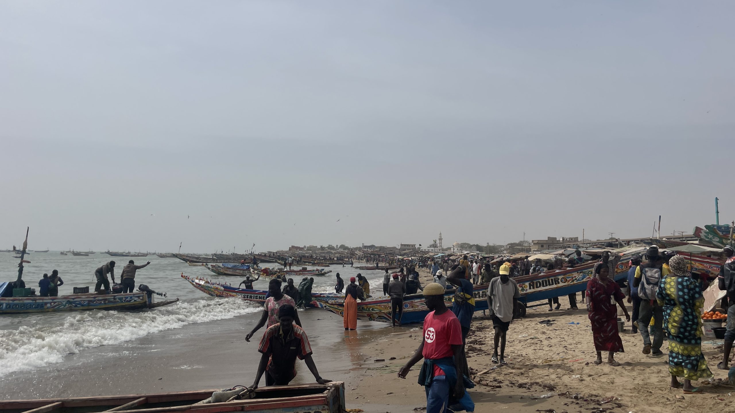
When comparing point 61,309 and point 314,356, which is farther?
point 61,309

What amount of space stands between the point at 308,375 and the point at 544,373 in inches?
160

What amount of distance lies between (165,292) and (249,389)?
29558 millimetres

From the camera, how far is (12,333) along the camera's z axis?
13.2m

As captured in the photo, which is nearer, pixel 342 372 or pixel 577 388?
pixel 577 388

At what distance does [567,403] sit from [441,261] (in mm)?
53278

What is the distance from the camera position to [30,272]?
5859 centimetres

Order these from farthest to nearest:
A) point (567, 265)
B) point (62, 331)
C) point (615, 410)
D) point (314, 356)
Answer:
point (567, 265), point (62, 331), point (314, 356), point (615, 410)

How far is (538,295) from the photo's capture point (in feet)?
44.6

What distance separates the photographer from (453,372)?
4.07 metres

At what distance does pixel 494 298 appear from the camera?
764cm

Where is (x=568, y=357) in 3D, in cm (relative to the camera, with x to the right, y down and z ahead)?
(328, 247, 759)

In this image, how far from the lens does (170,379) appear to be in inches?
343

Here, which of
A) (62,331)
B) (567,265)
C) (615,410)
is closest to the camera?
(615,410)

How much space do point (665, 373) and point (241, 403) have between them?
5.51 metres

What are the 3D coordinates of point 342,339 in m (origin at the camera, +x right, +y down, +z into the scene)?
(-0.67, 3.61, 12.61)

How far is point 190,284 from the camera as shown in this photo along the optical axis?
3891cm

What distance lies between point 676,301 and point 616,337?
1506 mm

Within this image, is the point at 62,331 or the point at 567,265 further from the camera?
the point at 567,265

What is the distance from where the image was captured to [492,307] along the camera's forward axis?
7.62m

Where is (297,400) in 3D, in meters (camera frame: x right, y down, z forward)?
(-0.62, 1.71, 4.09)

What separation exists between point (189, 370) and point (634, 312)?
27.9 ft

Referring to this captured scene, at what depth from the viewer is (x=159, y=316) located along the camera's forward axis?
1783cm
